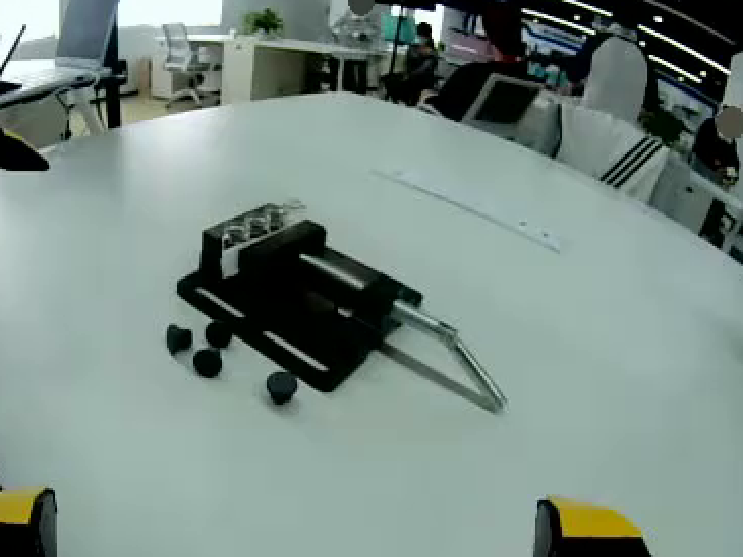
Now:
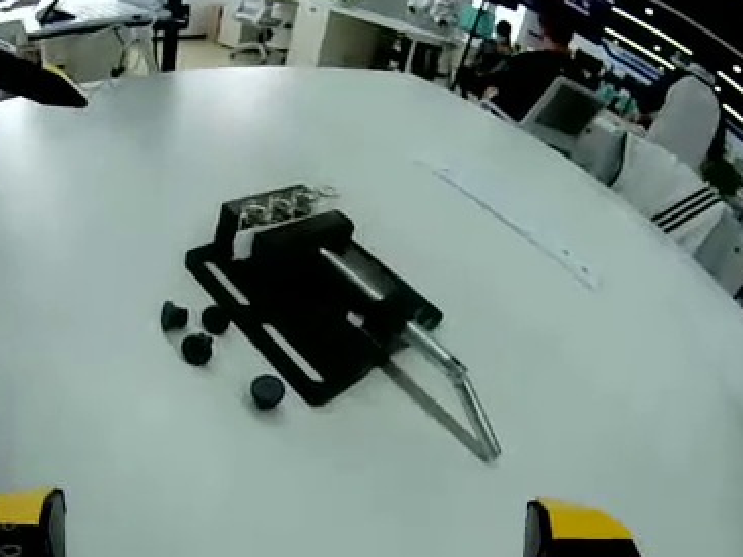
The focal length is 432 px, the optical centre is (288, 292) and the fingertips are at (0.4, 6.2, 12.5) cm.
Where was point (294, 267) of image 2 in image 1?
[280, 275]
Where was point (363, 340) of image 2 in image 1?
[357, 326]
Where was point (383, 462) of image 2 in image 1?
[399, 429]
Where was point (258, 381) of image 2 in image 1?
[271, 379]
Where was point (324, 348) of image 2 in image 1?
[323, 341]
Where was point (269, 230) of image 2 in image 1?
[251, 246]
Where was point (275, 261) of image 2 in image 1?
[262, 272]
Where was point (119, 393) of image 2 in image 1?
[140, 414]
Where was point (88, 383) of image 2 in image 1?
[108, 410]
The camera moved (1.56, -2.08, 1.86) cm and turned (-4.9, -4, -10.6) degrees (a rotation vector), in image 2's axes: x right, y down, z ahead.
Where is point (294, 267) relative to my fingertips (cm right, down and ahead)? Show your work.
Same point in image 1: (280, 275)
Lens distortion: small
With the camera's turn undone = (280, 275) rotated by (4.9, 4, 10.6) degrees = (317, 240)
Disparity in y = 240 − 267 = -27 px
Pixels from centre = 240 − 292 = -52 px
Depth = (focal length × move down − pixels from centre × move ahead) ÷ disparity = (432 × (-2.08) − (-52) × 1.86) ÷ (-27) = (-898.56 − (-96.72)) ÷ (-27) = -801.84 ÷ (-27) = 29.7 cm
Right of the camera = (x − centre x) × depth ÷ focal length = (294 − 288) × 29.7 ÷ 432 = 0.4 cm
Down from the camera = (y − centre y) × depth ÷ focal length = (267 − 292) × 29.7 ÷ 432 = -1.7 cm
Offset = (right, down, depth) − fingertips = (0.4, -1.7, 29.7) − (0.4, 6.2, 12.5) = (0.0, -7.9, 17.2) cm
Would closing now pinch that exact spot? no
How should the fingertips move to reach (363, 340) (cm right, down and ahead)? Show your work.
Same point in image 1: (357, 326)
Lens distortion: small
With the camera's turn undone = (357, 326) rotated by (4.9, 4, 10.6) degrees = (384, 304)
Disparity in y = 304 − 340 = -36 px
Pixels from centre = 304 − 292 = 12 px
Depth = (focal length × move down − pixels from centre × move ahead) ÷ disparity = (432 × (-2.08) − 12 × 1.86) ÷ (-36) = (-898.56 − 22.32) ÷ (-36) = -920.88 ÷ (-36) = 25.6 cm
Right of the camera = (x − centre x) × depth ÷ focal length = (363 − 288) × 25.6 ÷ 432 = 4.4 cm
Down from the camera = (y − centre y) × depth ÷ focal length = (340 − 292) × 25.6 ÷ 432 = 2.8 cm
Offset = (right, down, depth) − fingertips = (4.4, 2.8, 25.6) − (0.4, 6.2, 12.5) = (4.0, -3.4, 13.1) cm
Would closing now pinch that exact spot? no
